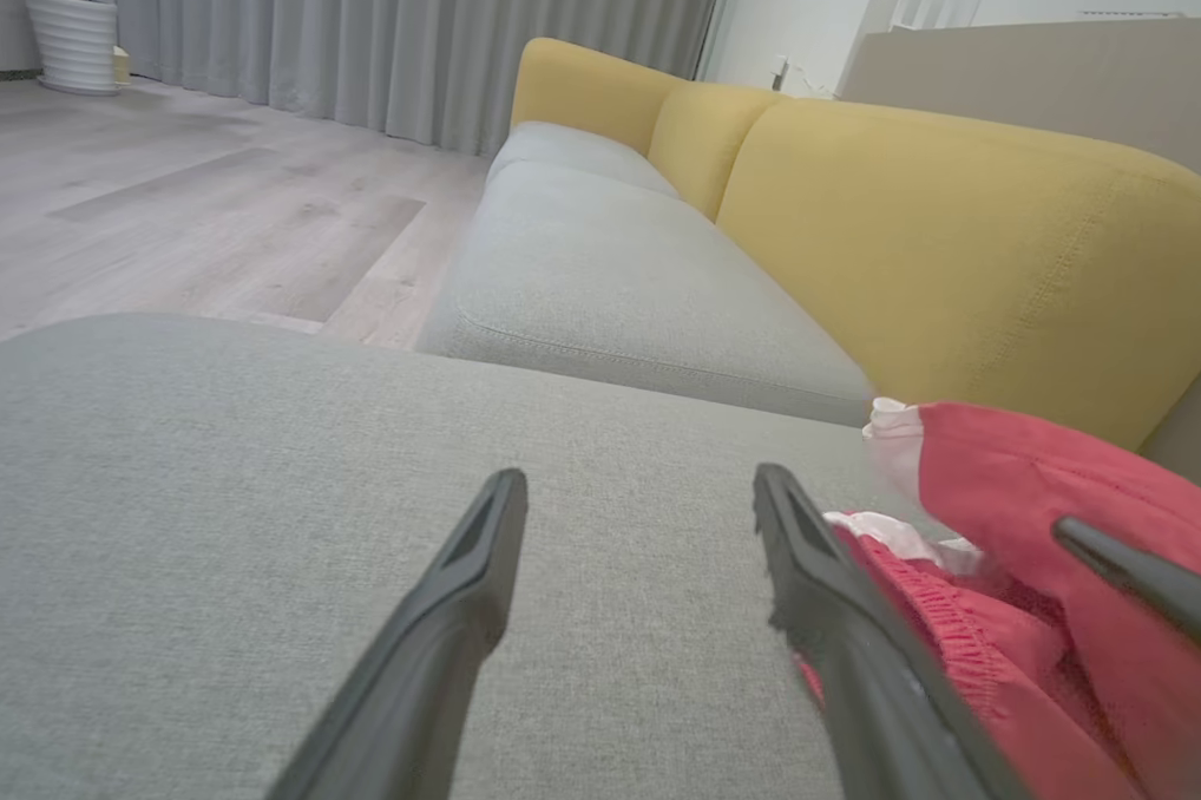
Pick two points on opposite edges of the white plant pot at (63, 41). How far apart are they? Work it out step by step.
Actual size ~ 29.3 cm
Edges: (36, 42), (114, 41)
Apparent size = sqrt((114 - 36)**2 + (42 - 41)**2) = 78 px
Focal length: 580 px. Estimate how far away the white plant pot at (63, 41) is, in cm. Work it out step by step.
Depth = focal length * actual size / apparent size = 580 * 29.3 / 78 = 217.9 cm
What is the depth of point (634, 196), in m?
1.293
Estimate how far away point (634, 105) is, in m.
2.542
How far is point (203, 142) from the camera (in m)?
2.142
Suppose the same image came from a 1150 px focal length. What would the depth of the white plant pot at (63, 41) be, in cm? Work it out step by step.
Depth = focal length * actual size / apparent size = 1150 * 29.3 / 78 = 432.0 cm
